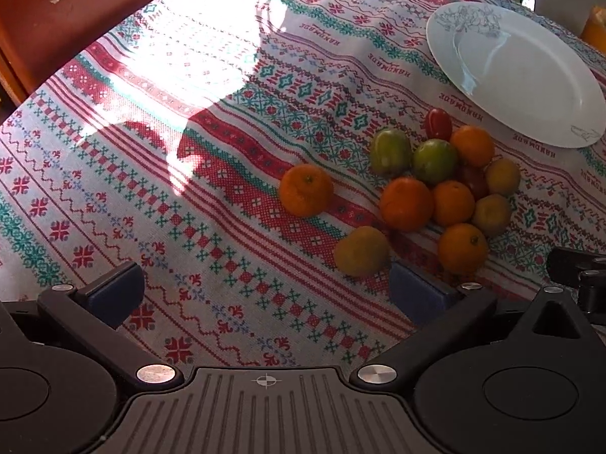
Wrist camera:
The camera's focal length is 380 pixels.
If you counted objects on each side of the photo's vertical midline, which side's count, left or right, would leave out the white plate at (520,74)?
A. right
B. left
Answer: B
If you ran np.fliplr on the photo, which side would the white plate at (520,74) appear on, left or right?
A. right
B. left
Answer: B
